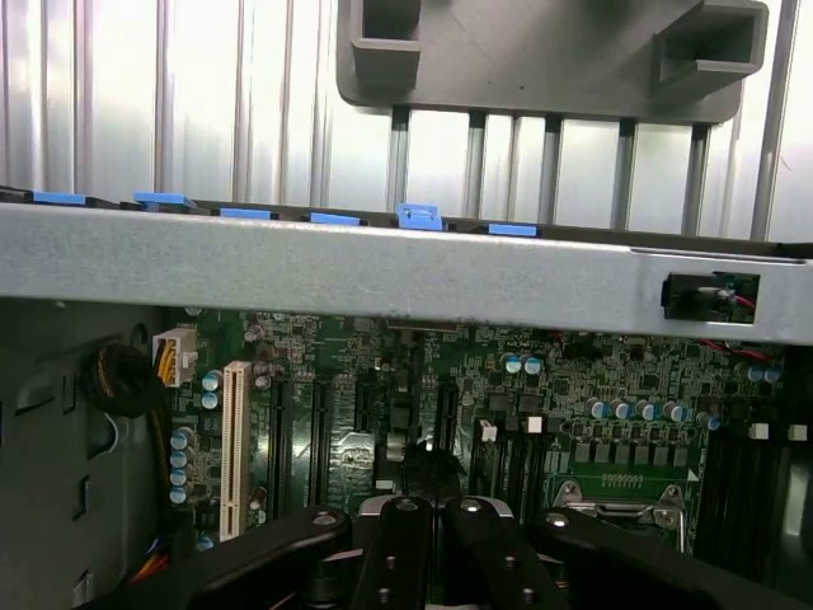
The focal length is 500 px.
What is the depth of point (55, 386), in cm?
16.8
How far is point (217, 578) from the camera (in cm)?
7.9
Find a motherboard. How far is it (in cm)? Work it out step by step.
Position in the image: (537, 420)
Edges: (175, 427), (708, 443)
Size in pixels = √((708 − 175)² + (443 − 427)²) = 533 px
True size ≈ 27.3 cm
Distance = focal length × true size ÷ size in pixels = 500 × 27.3 ÷ 533 = 25.6 cm
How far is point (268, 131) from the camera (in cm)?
25.1
